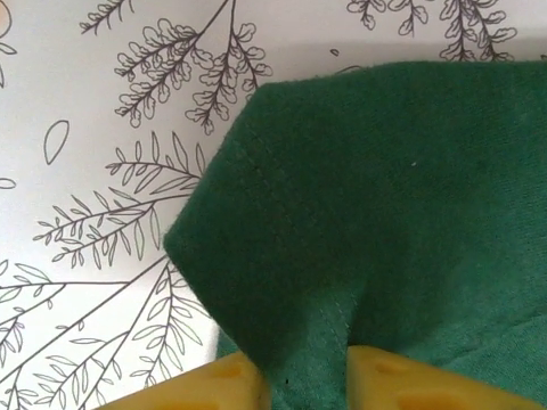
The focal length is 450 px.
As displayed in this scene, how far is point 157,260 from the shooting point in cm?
10.9

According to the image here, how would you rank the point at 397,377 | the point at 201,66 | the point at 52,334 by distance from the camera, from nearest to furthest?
1. the point at 397,377
2. the point at 201,66
3. the point at 52,334

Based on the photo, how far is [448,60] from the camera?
87 mm

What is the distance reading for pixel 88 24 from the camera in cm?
9.7

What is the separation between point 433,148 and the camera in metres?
0.082

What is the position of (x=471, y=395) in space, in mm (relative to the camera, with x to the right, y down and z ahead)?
(31, 30, 67)

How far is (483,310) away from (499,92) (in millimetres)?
45

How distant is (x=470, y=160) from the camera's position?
82 mm

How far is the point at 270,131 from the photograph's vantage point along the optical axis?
0.259 feet

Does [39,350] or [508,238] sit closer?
[508,238]

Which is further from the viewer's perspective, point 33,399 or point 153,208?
point 33,399

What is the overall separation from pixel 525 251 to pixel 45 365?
0.401ft

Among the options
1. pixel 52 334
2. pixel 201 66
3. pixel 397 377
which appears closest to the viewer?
pixel 397 377

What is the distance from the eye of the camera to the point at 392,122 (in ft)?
0.264

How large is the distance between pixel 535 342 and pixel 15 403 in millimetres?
135

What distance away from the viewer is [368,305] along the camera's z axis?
0.295ft

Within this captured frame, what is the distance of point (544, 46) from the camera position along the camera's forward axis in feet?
0.273

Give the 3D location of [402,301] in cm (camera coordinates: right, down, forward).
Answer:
(2.7, 2.0, 9.1)

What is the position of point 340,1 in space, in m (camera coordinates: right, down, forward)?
(0.013, -0.041, 0.088)

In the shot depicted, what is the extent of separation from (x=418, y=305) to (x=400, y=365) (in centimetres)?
1.7

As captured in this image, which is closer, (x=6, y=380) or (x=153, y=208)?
(x=153, y=208)

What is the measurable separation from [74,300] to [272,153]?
0.231 feet

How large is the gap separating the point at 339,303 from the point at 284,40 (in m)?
0.055
